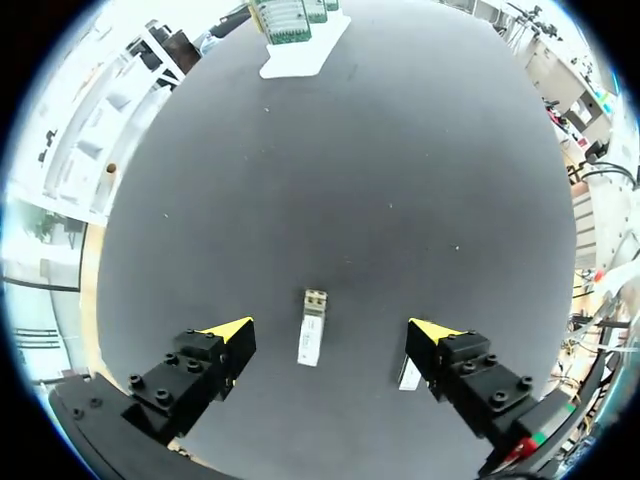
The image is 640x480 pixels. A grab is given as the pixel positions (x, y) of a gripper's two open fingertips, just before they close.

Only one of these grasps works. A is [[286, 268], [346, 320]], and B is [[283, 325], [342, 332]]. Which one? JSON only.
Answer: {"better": "B", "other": "slips"}

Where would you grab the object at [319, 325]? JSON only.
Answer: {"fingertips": [[288, 324], [338, 333]]}

